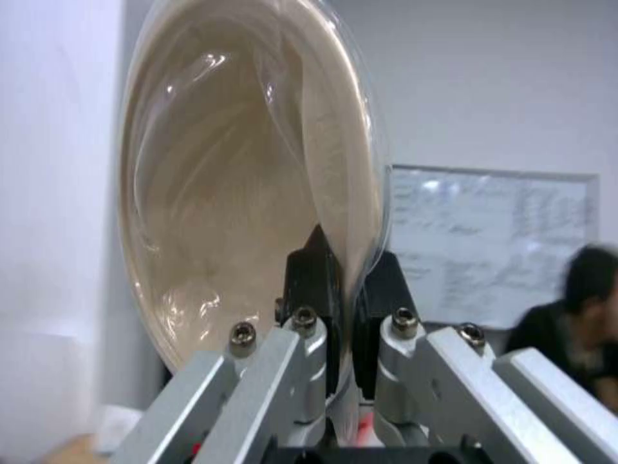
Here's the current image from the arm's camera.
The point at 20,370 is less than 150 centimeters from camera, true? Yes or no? yes
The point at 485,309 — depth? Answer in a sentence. Relative to the camera, the point at 485,309 sits at a depth of 225 centimeters.
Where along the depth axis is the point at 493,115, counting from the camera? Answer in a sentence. The range from the camera to the point at 493,115 is 235 centimeters.
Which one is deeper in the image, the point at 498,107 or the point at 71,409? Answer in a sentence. Between the point at 498,107 and the point at 71,409, the one that lies farther from the camera is the point at 498,107.
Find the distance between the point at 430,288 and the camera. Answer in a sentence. In camera coordinates, the point at 430,288 has a depth of 229 centimeters.
